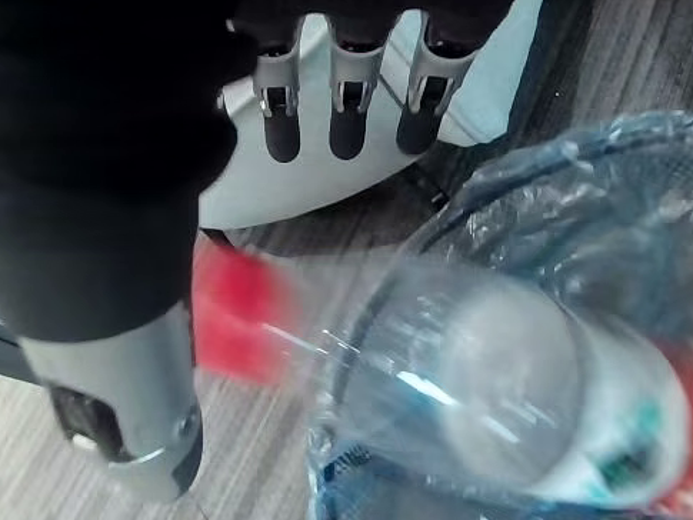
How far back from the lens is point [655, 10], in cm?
57.4 centimeters

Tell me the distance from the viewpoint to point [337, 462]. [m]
0.183 meters

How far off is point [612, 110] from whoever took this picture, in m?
0.540 meters

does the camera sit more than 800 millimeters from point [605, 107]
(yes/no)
no

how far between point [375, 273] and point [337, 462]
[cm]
8.5 centimeters

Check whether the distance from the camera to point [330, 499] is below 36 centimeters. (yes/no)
yes

